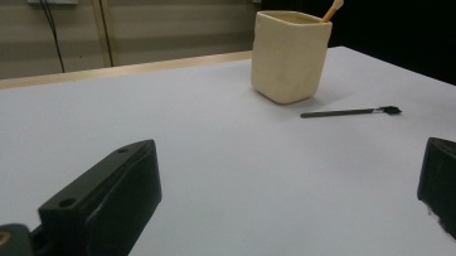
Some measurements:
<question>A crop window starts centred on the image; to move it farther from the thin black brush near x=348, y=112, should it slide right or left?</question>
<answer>left</answer>
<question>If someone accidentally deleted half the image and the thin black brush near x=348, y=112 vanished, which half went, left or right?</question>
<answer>right</answer>
